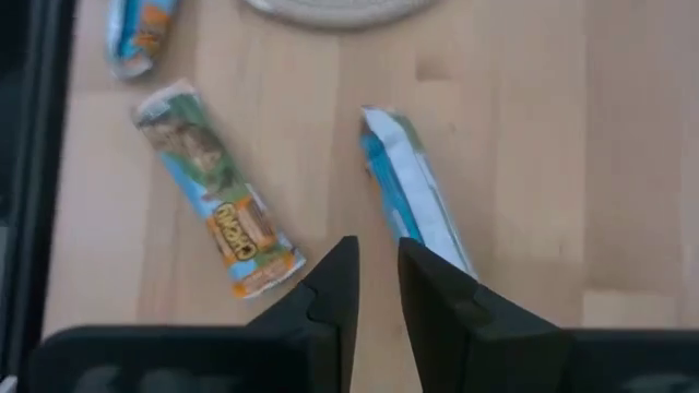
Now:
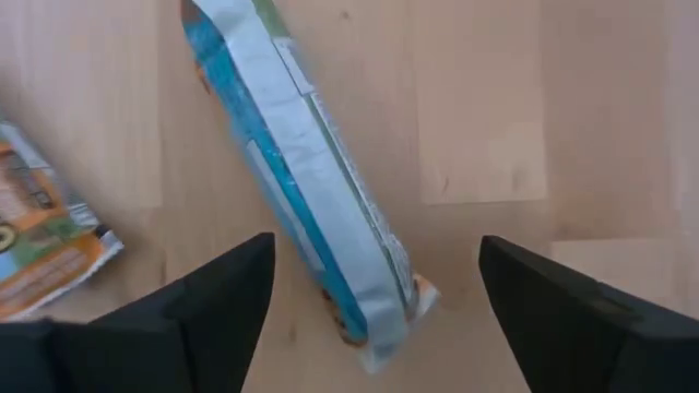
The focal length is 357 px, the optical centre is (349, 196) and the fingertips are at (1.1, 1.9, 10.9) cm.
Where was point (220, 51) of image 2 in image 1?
[381, 155]
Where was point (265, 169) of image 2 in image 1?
[402, 227]
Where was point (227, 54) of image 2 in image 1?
[387, 157]
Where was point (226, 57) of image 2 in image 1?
[386, 159]
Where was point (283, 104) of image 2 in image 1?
[418, 192]
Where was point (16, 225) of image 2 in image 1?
[257, 244]
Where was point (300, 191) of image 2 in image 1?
[424, 243]
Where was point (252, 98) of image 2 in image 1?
[400, 186]
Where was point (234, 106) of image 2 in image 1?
[387, 188]
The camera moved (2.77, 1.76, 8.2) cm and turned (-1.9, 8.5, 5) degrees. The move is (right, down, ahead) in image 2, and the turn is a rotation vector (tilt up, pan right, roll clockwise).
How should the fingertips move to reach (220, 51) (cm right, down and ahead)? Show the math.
In image 1: (381, 155)
Lens distortion: small
Without the rotation = (381, 155) rotated by (1.9, -8.5, -5) degrees = (324, 143)
Disparity in x = 324 − 220 = 104 px
Pixels from centre = 324 − 349 = -25 px
Depth = (focal length × move right − pixels from centre × move ahead) ÷ disparity = (357 × 2.77 − (-25) × 8.2) ÷ 104 = (988.89 − (-205)) ÷ 104 = 1193.89 ÷ 104 = 11.5 cm
Right of the camera = (x − centre x) × depth ÷ focal length = (220 − 349) × 11.5 ÷ 357 = -4.2 cm
Down from the camera = (y − centre y) × depth ÷ focal length = (51 − 196) × 11.5 ÷ 357 = -4.7 cm
Offset = (right, down, depth) − fingertips = (-4.2, -4.7, 11.5) − (1.1, 1.9, 10.9) = (-5.3, -6.6, 0.6) cm
Would closing now pinch that exact spot? no
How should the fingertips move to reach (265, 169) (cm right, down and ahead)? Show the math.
In image 1: (402, 227)
Lens distortion: small
Without the rotation = (402, 227) rotated by (1.9, -8.5, -5) degrees = (351, 212)
Disparity in x = 351 − 265 = 86 px
Pixels from centre = 351 − 349 = 2 px
Depth = (focal length × move right − pixels from centre × move ahead) ÷ disparity = (357 × 2.77 − 2 × 8.2) ÷ 86 = (988.89 − 16.4) ÷ 86 = 972.49 ÷ 86 = 11.3 cm
Right of the camera = (x − centre x) × depth ÷ focal length = (265 − 349) × 11.3 ÷ 357 = -2.7 cm
Down from the camera = (y − centre y) × depth ÷ focal length = (169 − 196) × 11.3 ÷ 357 = -0.9 cm
Offset = (right, down, depth) − fingertips = (-2.7, -0.9, 11.3) − (1.1, 1.9, 10.9) = (-3.8, -2.8, 0.4) cm
Would closing now pinch that exact spot? no
